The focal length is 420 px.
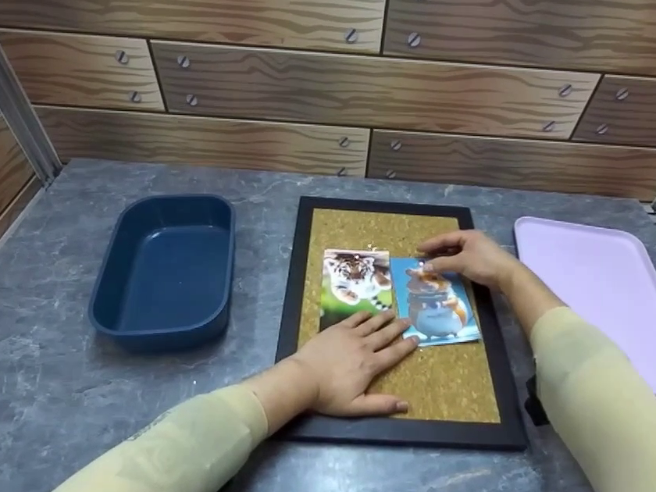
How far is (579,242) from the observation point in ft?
2.27

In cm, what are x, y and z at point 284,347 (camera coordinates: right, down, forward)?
(-5.5, 13.2, 55.3)

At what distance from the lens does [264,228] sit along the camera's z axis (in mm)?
717

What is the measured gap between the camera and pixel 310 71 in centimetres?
67.4

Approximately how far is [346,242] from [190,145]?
352 millimetres

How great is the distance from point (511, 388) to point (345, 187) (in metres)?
0.44

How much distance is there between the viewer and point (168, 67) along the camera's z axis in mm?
683

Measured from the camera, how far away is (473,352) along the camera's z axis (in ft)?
1.82

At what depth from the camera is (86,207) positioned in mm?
738

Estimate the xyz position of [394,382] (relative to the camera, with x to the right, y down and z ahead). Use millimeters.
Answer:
(84, 171, 528)

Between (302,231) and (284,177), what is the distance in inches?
6.42

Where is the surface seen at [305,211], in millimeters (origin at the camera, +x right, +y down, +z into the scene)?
(-36, -58, 717)

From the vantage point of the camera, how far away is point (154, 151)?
2.637 ft

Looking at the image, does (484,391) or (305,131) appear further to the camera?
(305,131)

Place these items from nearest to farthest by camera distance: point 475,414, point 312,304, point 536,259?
1. point 475,414
2. point 312,304
3. point 536,259

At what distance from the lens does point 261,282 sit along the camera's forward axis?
641 millimetres

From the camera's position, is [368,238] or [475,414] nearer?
[475,414]

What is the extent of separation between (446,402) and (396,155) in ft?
1.47

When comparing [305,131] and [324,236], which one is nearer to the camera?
[324,236]

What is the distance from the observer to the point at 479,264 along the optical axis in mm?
566

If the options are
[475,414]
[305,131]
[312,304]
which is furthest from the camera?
[305,131]

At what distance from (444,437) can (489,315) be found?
18.5 cm

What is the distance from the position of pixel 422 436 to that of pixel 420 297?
19.4cm
